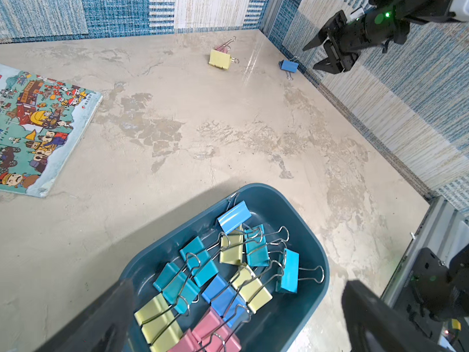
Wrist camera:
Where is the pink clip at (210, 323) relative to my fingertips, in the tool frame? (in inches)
left 1.4 inches; down 7.0 inches; forward 3.4 inches
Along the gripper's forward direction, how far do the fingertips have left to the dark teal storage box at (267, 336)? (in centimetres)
8.8 centimetres
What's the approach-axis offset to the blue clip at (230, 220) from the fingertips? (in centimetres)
18.3 centimetres
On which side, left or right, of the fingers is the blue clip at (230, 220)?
left
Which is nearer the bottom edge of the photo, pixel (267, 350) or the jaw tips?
pixel (267, 350)
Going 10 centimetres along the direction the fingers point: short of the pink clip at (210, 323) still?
no
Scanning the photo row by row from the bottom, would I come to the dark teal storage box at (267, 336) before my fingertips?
yes
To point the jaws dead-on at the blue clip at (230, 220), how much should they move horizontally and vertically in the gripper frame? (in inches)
left 0.6 inches; down 4.7 inches
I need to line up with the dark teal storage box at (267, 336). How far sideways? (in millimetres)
right 32 millimetres
